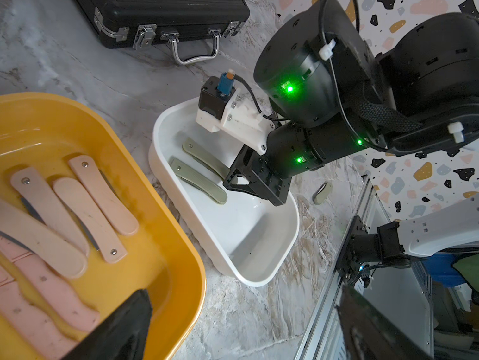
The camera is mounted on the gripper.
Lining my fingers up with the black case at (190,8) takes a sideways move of 0.083 m left.
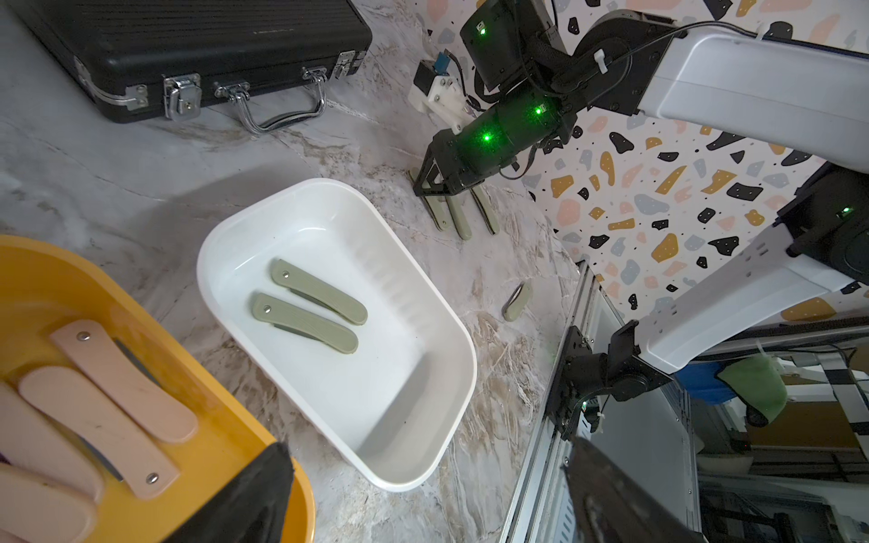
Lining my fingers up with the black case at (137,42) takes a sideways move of 0.205 m left.
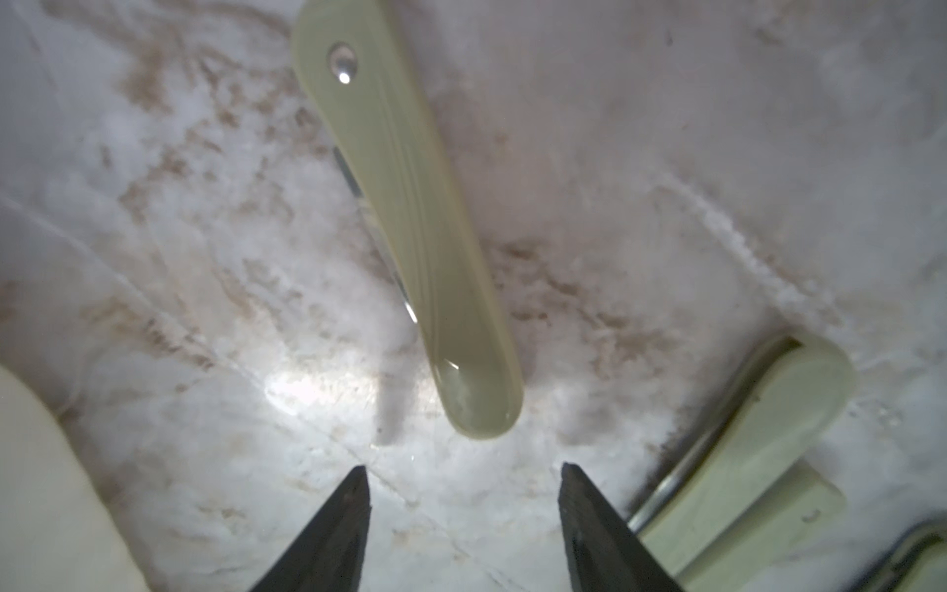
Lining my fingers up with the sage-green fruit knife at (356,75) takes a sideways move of 0.024 m left.
